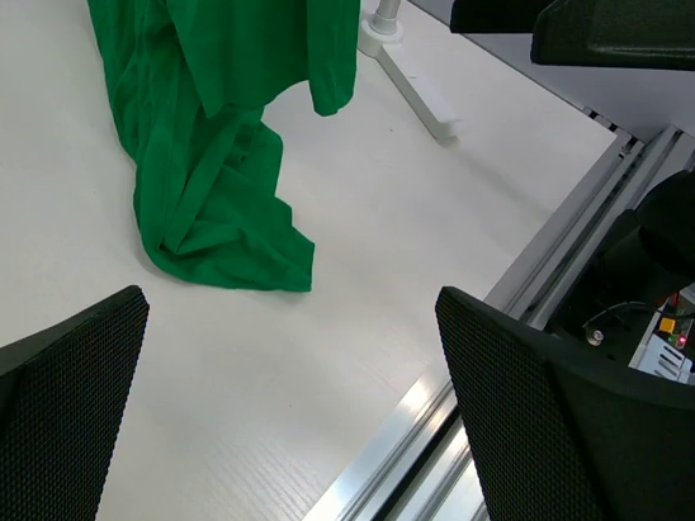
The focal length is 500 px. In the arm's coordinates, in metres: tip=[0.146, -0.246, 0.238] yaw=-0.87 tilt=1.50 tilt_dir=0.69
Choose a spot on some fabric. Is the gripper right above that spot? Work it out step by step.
Fabric: pixel (213, 18)
Where the gripper would land: (237, 462)
Error right in the picture ≈ -0.044 m
Error up in the picture ≈ 0.210 m
Picture right, in the arm's axes = (cos(yaw), sin(yaw)) = (cos(-0.87), sin(-0.87)) = (0.645, -0.764)
Picture up, in the arm's axes = (-sin(yaw), cos(yaw)) = (0.764, 0.645)
Move = error right * picture right + error up * picture up = -0.044 * (0.645, -0.764) + 0.210 * (0.764, 0.645) = (0.132, 0.169) m
Goal = tip + move = (0.146, -0.246) + (0.132, 0.169) = (0.278, -0.077) m
Length of the move = sqrt(0.132^2 + 0.169^2) = 0.214 m
Lined up (within 0.02 m)? 0.214 >= 0.02, so no
